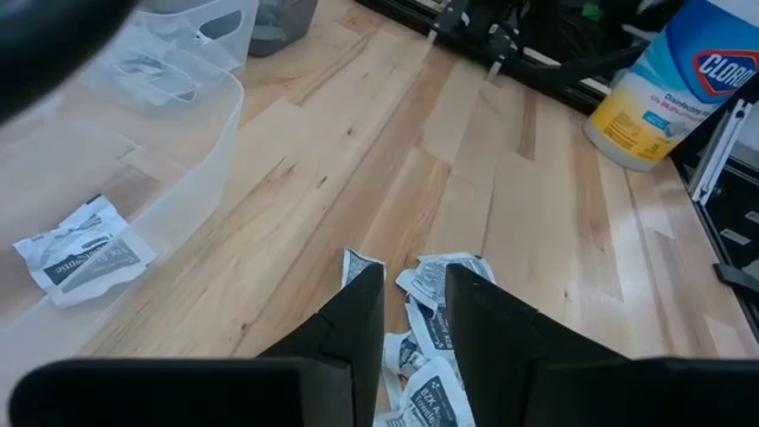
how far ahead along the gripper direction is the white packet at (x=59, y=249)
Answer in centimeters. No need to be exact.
About 8 cm.
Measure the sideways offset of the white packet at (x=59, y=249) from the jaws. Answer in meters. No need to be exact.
0.17 m left.
